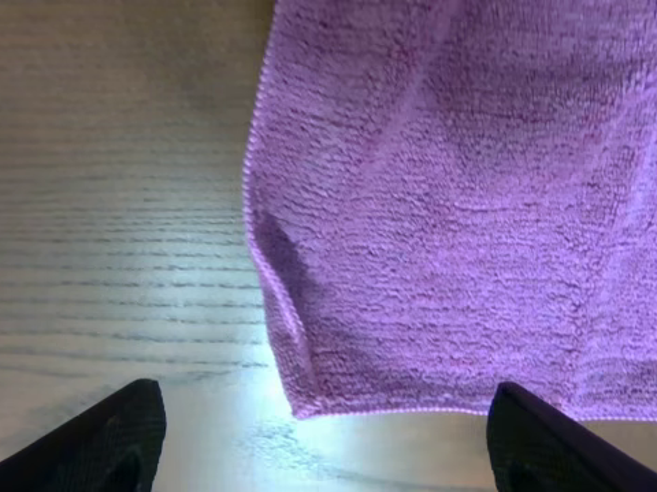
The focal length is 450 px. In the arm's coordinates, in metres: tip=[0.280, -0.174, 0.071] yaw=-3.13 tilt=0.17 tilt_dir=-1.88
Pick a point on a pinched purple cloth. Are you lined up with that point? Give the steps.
Pinched purple cloth: pixel (503, 152)
Going straight down, the gripper lands at: (309, 279)
Offset right in the picture ~ 0.067 m
Offset up in the picture ~ 0.048 m
Picture right, in the arm's axes = (cos(yaw), sin(yaw)) = (cos(-3.13), sin(-3.13)) = (-1.000, -0.012)
Picture up, in the arm's axes = (-sin(yaw), cos(yaw)) = (0.012, -1.000)
Move = offset right * picture right + offset up * picture up = 0.067 * (-1.000, -0.012) + 0.048 * (0.012, -1.000) = (-0.066, -0.049) m
Goal = tip + move = (0.280, -0.174) + (-0.066, -0.049) = (0.214, -0.223) m
Distance to move = sqrt((-0.066)**2 + (-0.049)**2) = 0.082 m
Lined up (within 0.02 m)? 0.082 >= 0.02, so no
